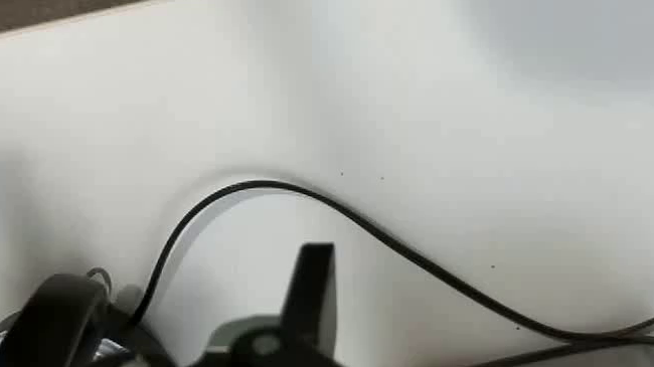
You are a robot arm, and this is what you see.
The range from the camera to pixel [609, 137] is 51.0 centimeters.
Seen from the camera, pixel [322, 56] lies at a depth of 49.3 centimeters.
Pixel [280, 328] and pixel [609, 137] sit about 44.3 centimeters from each other.
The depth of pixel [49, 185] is 53.7 centimeters.
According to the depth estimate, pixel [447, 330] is 57.7 centimeters from the camera.
